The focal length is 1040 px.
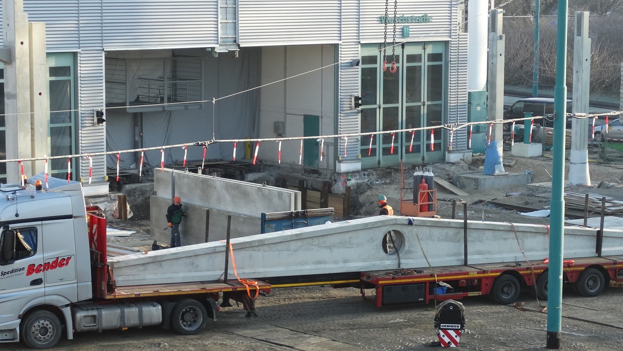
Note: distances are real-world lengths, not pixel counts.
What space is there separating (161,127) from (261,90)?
14.6ft

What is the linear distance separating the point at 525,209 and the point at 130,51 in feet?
47.8

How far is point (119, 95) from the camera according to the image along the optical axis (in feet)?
124

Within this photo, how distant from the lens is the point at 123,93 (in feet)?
124

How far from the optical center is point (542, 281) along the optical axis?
2231cm

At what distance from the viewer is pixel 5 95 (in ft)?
85.8

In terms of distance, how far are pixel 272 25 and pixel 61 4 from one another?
7763mm

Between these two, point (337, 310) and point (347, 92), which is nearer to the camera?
point (337, 310)

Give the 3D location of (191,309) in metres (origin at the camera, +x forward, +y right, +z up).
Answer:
(18.50, -2.13, -2.36)

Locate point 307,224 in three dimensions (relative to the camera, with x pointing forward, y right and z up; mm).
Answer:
(21480, -81, -998)

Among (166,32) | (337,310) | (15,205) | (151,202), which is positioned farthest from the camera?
(166,32)

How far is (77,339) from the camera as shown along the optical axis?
710 inches

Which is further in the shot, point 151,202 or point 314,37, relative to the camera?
point 314,37

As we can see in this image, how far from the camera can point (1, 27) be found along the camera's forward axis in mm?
30118

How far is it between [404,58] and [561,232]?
75.7ft

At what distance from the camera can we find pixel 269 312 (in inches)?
805

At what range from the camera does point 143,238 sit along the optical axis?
93.6ft

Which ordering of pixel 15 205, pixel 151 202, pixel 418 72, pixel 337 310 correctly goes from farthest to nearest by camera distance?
pixel 418 72, pixel 151 202, pixel 337 310, pixel 15 205

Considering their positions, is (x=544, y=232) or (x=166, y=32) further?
(x=166, y=32)

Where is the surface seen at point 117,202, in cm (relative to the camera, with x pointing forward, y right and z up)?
(3253, -605, -83)

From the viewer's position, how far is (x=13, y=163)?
85.0 feet

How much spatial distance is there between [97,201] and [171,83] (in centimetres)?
811

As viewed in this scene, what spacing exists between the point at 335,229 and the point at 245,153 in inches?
839
